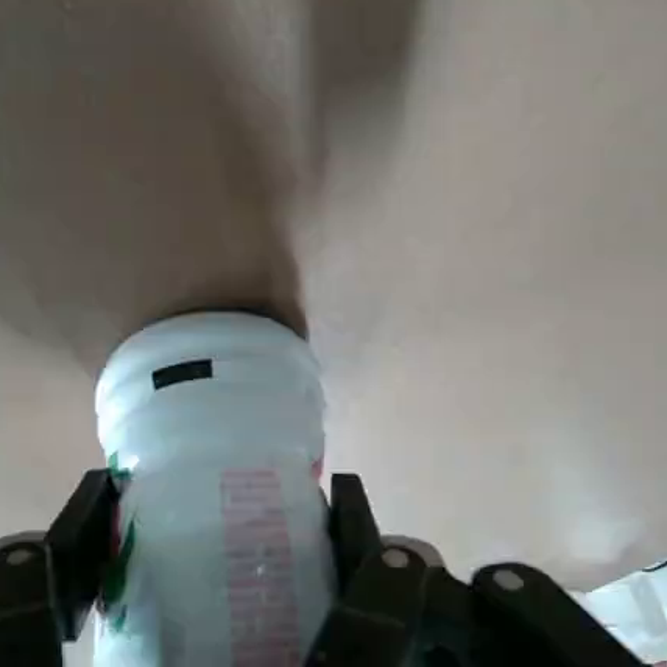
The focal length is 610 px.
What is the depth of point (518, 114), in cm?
11.4
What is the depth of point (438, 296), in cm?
16.2
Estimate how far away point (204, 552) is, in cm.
11.9
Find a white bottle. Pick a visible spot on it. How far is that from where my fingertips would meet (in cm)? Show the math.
Where the fingertips would meet: at (226, 497), depth ≈ 15.6 cm
White bottle: at (209, 401), depth ≈ 13.9 cm
Ahead = object depth − fingertip depth = 13.9 − 15.6 = -1.7 cm
Right of the fingertips ≈ -0.3 cm
Down from the fingertips ≈ -2.8 cm
Straight-line distance = √(ahead² + right² + down²) = √((-1.7)² + (-0.3)² + (-2.8)²) = 3.3 cm
